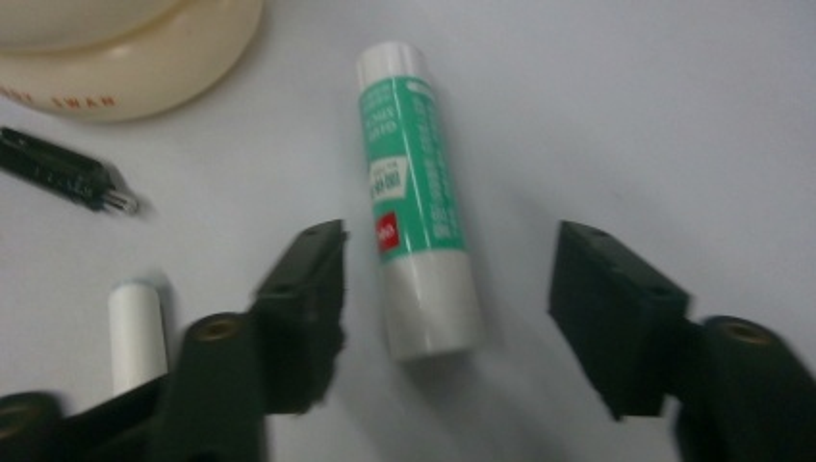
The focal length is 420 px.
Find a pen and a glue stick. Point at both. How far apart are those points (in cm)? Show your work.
Pen: pixel (62, 174), depth ≈ 13.4 cm
Glue stick: pixel (414, 193), depth ≈ 11.5 cm
Gap across the image ≈ 11.4 cm
Depth gap = 13.4 - 11.5 = 1.9 cm
Straight-line distance = sqrt(gap across the image^2 + depth gap^2) = sqrt(11.4^2 + 1.9^2) = 11.6 cm
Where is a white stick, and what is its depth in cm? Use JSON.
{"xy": [135, 333], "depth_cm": 11.7}
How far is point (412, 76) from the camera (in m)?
0.129
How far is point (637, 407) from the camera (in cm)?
7.3
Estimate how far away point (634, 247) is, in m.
0.137
